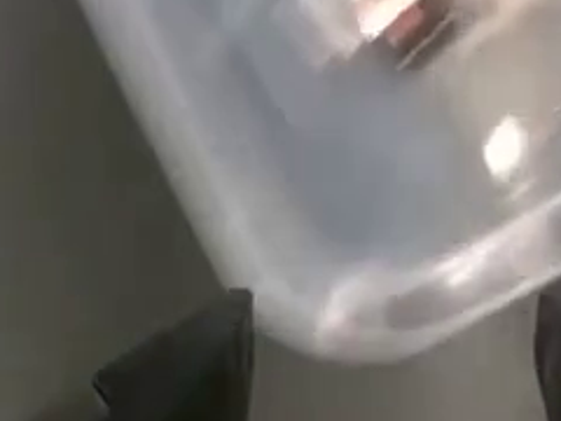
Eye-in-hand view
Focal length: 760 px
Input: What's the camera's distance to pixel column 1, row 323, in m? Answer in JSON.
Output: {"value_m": 0.395}
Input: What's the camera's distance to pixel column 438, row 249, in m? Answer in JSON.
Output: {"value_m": 0.294}
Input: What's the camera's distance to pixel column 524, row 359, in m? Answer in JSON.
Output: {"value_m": 0.274}
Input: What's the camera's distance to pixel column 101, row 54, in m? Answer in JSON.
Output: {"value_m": 0.382}
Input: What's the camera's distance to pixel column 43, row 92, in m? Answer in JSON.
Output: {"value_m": 0.396}
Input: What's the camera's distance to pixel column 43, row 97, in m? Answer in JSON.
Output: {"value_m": 0.396}
